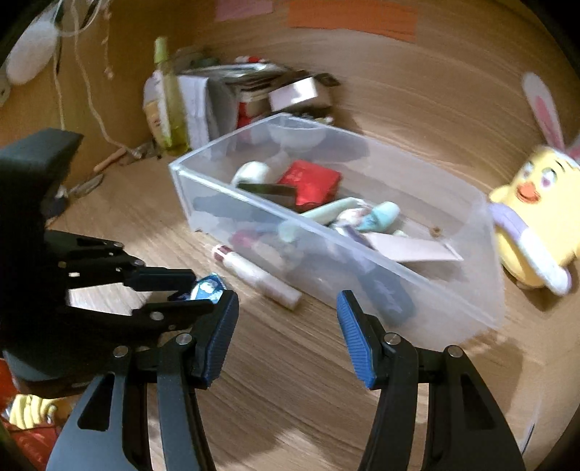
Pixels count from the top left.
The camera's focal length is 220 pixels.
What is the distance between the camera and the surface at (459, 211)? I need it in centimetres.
19.1 centimetres

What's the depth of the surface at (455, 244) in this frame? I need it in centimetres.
20.1 centimetres

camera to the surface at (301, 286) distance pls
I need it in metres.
0.171 metres

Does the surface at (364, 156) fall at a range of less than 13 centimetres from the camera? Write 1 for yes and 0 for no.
0

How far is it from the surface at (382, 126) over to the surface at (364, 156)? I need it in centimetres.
12.9 centimetres

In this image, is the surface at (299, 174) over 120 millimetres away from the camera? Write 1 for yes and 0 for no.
1

